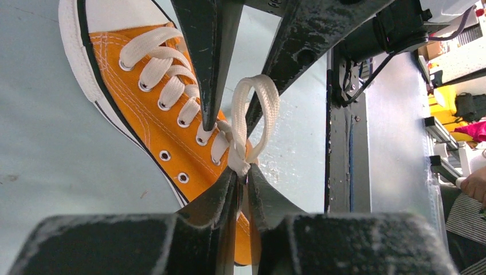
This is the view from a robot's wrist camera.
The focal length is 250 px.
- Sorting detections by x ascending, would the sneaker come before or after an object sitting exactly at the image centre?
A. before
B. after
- A
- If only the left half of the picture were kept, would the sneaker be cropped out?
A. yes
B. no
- B
